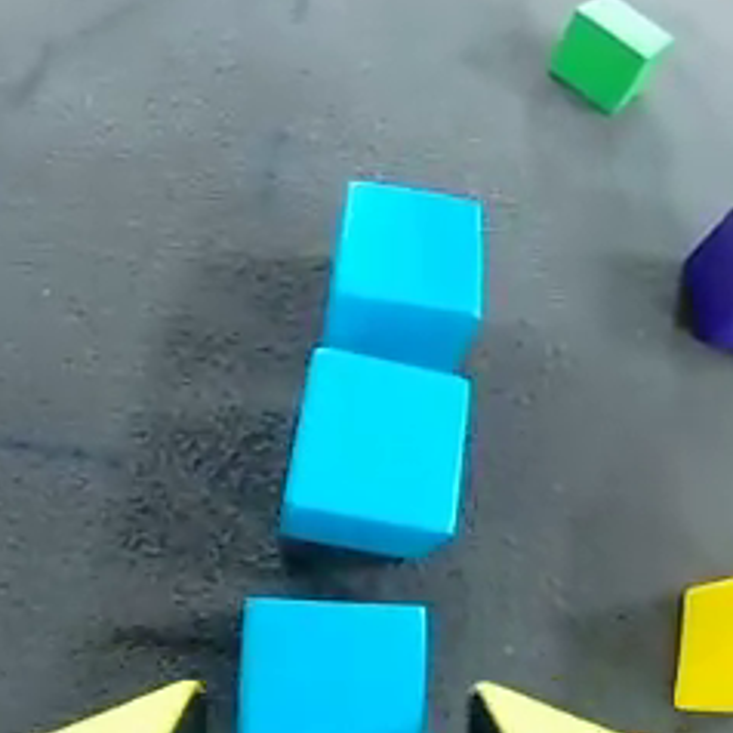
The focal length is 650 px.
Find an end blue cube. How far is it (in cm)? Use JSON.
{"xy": [411, 241], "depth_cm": 12.9}
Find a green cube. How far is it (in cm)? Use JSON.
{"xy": [608, 50], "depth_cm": 17.5}
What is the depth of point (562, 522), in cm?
14.5
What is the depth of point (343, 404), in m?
0.116
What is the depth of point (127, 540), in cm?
13.2
